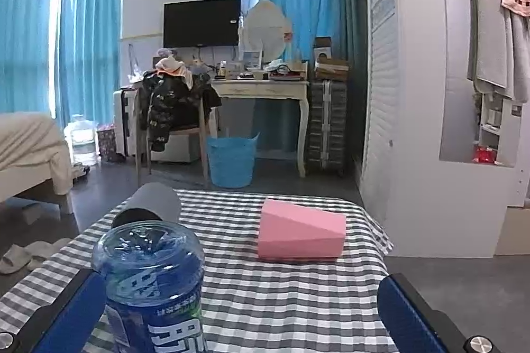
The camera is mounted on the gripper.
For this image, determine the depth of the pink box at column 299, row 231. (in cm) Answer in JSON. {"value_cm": 35.2}
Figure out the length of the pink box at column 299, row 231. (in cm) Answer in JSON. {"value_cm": 9.6}
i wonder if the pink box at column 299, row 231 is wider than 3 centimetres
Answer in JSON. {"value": true}
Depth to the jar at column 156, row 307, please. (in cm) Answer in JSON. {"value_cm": 16.8}
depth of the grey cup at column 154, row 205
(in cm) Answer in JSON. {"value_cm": 36.4}
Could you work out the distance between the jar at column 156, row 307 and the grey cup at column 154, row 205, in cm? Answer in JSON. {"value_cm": 20.7}
